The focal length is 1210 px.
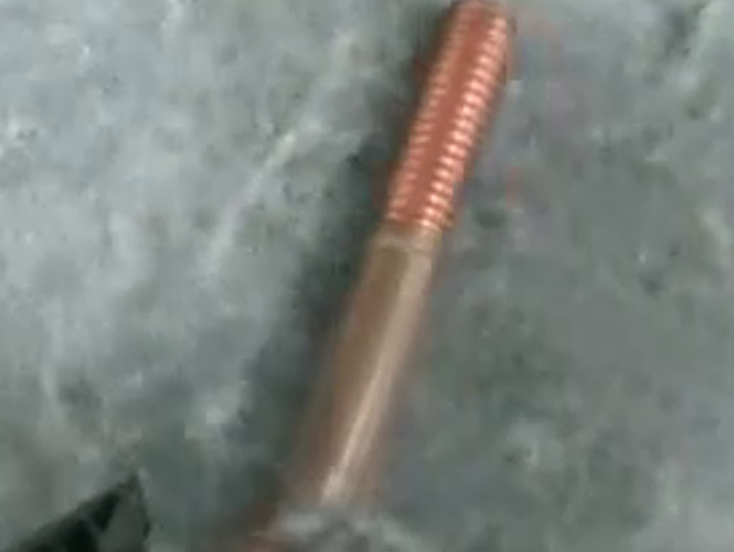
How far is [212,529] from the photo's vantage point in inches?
5.50

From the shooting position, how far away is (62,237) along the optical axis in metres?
0.138

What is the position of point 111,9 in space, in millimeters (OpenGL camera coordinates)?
(-30, 31, -139)

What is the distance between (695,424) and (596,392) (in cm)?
1.2

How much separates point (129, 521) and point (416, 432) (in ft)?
0.125

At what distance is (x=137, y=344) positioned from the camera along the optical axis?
0.139m

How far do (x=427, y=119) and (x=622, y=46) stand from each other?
2.5cm

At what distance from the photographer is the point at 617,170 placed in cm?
14.7

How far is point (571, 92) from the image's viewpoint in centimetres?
14.6

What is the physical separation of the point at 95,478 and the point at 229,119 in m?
0.045

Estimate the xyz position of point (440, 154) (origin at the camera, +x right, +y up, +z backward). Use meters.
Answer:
(0.008, 0.014, -0.140)

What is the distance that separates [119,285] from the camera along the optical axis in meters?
0.139

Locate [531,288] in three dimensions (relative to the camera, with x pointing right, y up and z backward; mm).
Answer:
(19, -1, -145)

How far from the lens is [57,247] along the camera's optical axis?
0.138m

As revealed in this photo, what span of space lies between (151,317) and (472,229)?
3.9 centimetres

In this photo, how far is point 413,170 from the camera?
0.140m

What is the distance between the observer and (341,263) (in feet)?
0.467

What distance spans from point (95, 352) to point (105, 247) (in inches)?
0.48
